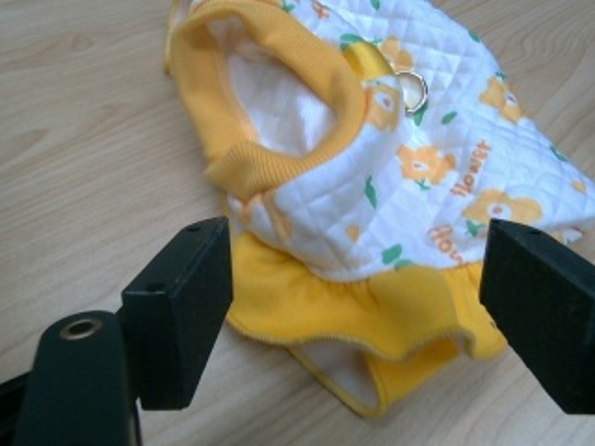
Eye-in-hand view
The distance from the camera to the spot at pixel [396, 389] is 5.2 inches.
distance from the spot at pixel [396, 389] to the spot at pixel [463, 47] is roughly 6.6 inches
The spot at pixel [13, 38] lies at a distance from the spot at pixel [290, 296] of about 8.6 inches.
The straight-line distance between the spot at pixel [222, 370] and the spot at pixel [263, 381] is 0.6 inches.
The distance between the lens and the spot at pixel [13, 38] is 9.0 inches.
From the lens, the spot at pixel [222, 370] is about 5.7 inches away.
